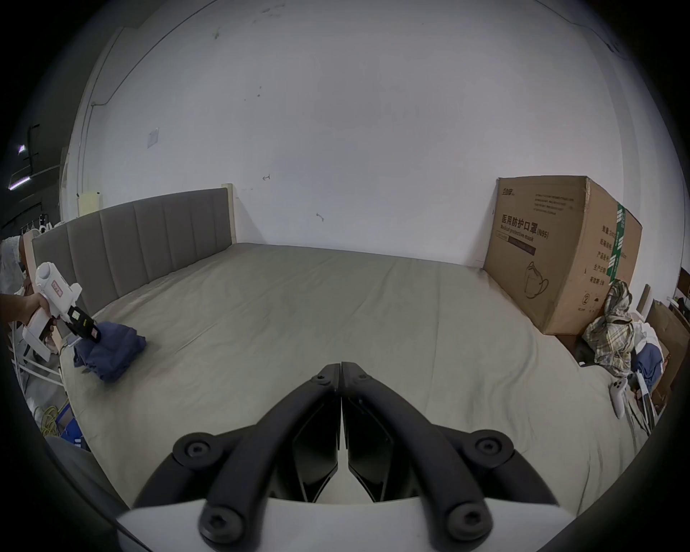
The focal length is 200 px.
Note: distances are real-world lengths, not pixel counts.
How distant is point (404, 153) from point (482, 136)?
17.15 inches

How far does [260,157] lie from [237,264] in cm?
65.5

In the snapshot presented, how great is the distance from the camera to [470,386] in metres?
0.305

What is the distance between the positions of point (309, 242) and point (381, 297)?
2.140 ft

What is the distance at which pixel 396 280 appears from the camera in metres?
0.747

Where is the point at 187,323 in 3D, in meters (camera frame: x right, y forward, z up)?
(-0.417, 0.425, -0.125)

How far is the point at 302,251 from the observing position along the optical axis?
1.038 m

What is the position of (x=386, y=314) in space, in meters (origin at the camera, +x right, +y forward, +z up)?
(0.112, 0.536, -0.101)

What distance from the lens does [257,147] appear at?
969mm

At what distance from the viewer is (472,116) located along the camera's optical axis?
2.211 ft

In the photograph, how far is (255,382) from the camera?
0.311 meters

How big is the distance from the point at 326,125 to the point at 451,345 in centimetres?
108.7

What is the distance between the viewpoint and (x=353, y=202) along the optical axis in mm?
998

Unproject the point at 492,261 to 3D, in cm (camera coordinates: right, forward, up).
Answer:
(75.0, 86.7, 7.7)

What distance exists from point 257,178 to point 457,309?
1.198 m

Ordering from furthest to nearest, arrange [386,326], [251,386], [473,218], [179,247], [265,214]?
1. [265,214]
2. [473,218]
3. [179,247]
4. [386,326]
5. [251,386]

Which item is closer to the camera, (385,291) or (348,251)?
(385,291)

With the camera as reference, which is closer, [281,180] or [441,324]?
[441,324]

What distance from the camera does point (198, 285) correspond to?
62.2 centimetres

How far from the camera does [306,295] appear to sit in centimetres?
61.0

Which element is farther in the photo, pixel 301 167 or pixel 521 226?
pixel 301 167

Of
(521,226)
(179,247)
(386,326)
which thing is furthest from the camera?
(179,247)

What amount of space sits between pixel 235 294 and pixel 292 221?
636 millimetres
